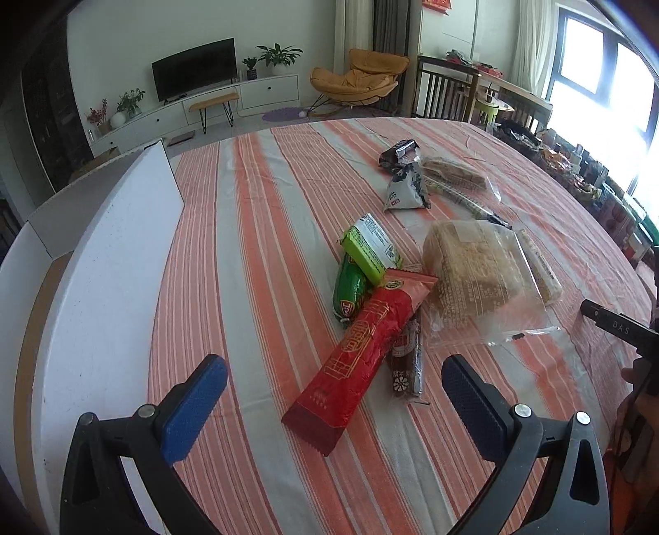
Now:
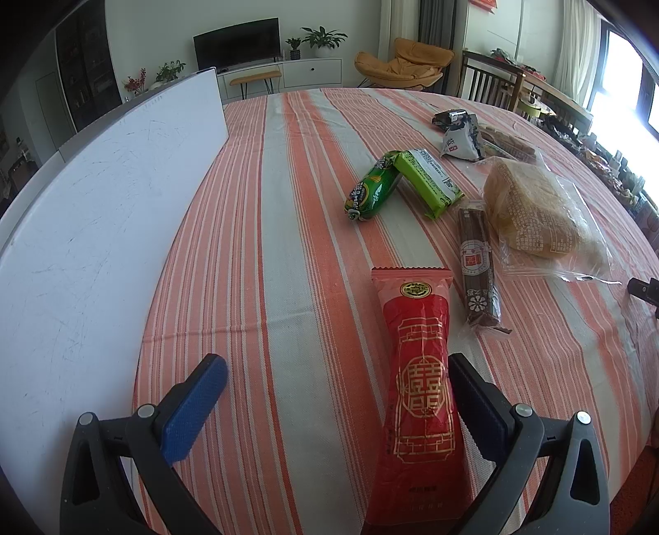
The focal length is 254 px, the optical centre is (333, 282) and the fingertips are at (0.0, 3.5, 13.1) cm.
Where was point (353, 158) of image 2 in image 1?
[299, 229]
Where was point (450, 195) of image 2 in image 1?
[391, 265]
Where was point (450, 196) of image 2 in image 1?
[390, 266]
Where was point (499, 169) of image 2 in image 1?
[434, 237]
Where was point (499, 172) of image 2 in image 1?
[433, 241]
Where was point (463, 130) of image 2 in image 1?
[405, 181]
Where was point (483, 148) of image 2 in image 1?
[427, 192]
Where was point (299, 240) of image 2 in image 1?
[256, 337]
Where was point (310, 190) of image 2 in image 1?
[261, 280]
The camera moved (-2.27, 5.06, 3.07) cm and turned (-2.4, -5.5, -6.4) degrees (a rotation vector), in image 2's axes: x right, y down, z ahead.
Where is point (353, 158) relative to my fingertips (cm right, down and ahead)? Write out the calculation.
In image 1: (299, 229)
Lens distortion: too large to triangulate
Estimated depth: about 21.6 cm
Right of the camera: about 1.9 cm
Down from the camera: about -11.6 cm
From the fingertips = (right, down, depth) - fingertips = (1.9, -11.6, 21.6) - (0.0, 3.5, 13.1) = (1.9, -15.1, 8.5) cm
Between the fingers? no
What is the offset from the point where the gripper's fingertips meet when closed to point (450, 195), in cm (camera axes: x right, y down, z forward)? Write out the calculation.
In image 1: (391, 265)
Lens distortion: too large to triangulate
Estimated depth: about 16.3 cm
Right of the camera: about 8.5 cm
Down from the camera: about -6.4 cm
From the fingertips = (right, down, depth) - fingertips = (8.5, -6.4, 16.3) - (0.0, 3.5, 13.1) = (8.5, -9.9, 3.2) cm
Between the fingers? no
